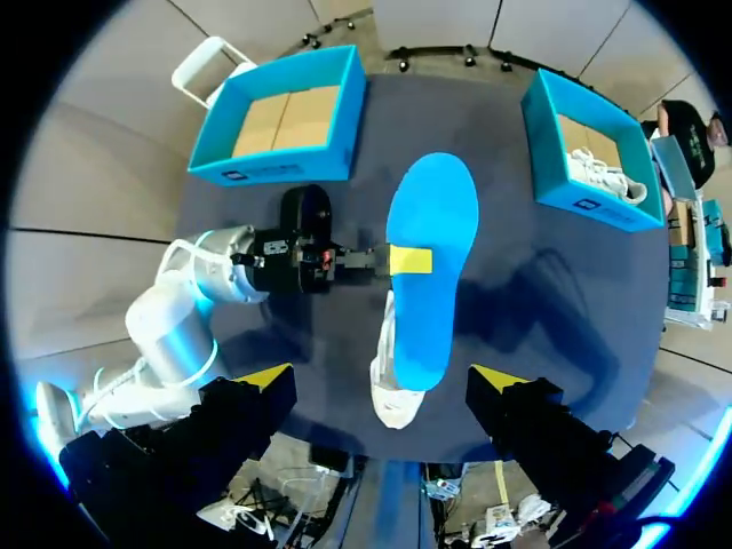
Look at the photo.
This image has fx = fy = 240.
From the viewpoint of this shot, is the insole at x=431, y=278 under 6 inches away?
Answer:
No.
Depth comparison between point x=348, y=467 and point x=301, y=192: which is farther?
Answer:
point x=348, y=467
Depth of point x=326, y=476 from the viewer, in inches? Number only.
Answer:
52.3
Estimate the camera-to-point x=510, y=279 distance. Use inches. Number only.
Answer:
17.4
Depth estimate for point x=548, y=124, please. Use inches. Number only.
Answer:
12.4
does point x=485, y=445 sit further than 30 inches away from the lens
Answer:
No.
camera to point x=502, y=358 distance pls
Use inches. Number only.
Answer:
17.6
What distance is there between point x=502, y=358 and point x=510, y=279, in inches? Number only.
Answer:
6.6
